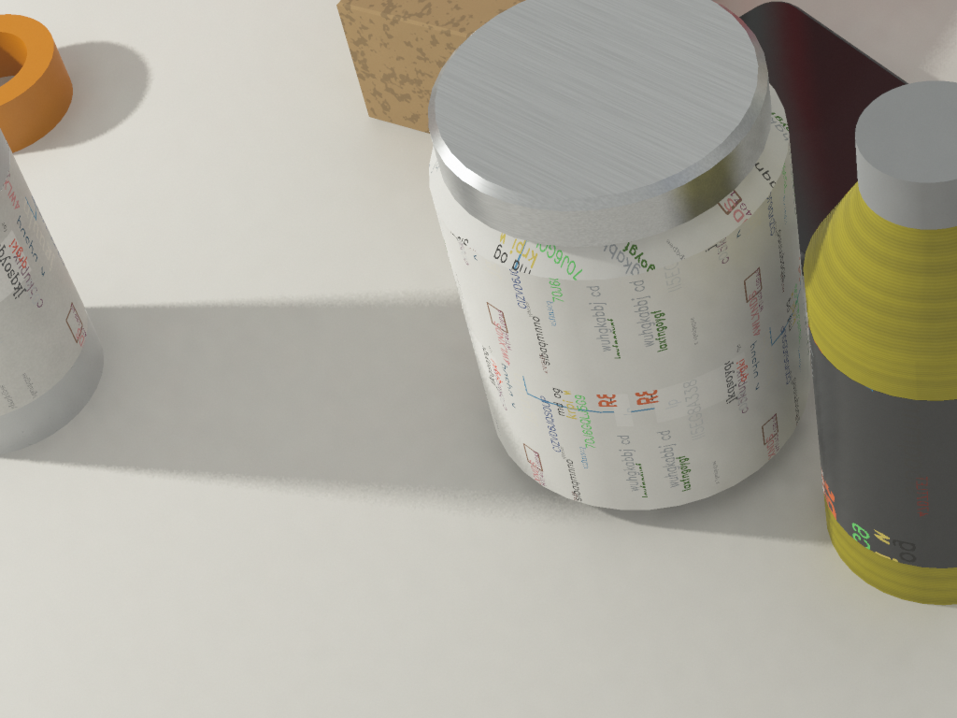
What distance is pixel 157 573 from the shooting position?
21.11 inches

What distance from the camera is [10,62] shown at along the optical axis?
2.245 feet

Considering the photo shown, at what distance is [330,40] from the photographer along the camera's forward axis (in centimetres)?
67.1

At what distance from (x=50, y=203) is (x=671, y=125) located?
259 mm

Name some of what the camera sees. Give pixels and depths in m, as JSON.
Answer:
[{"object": "jar", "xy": [624, 245], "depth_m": 0.451}]

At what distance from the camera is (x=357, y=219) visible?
61.2cm

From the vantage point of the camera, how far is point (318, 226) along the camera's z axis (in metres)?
0.613

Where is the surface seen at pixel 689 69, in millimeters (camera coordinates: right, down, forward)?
(47, -65, 463)

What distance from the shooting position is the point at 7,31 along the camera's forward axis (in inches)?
26.53

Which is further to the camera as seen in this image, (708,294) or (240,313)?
(240,313)

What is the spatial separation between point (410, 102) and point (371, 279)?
63 millimetres

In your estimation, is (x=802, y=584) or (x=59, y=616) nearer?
(x=802, y=584)

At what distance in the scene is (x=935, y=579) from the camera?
0.480 meters

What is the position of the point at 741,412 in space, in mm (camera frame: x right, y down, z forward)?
(63, 13, 497)

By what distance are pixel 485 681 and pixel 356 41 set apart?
214 mm

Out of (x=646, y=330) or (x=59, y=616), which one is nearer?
(x=646, y=330)

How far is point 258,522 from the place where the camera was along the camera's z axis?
1.777 feet

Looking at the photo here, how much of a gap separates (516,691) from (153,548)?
11.1 cm
